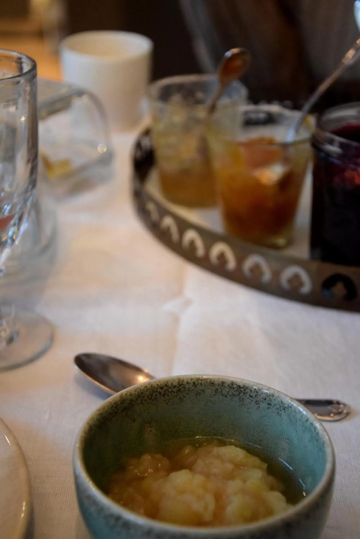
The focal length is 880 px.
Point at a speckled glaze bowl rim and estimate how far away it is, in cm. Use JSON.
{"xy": [204, 530], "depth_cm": 36.0}
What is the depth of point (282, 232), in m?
0.64
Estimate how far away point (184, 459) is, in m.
0.42
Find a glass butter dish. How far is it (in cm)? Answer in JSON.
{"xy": [72, 137], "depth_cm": 82.5}
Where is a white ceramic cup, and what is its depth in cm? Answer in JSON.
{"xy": [109, 70], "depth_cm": 82.6}
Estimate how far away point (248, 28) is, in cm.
102.9
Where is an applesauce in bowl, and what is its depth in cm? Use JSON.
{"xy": [204, 484], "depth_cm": 39.0}
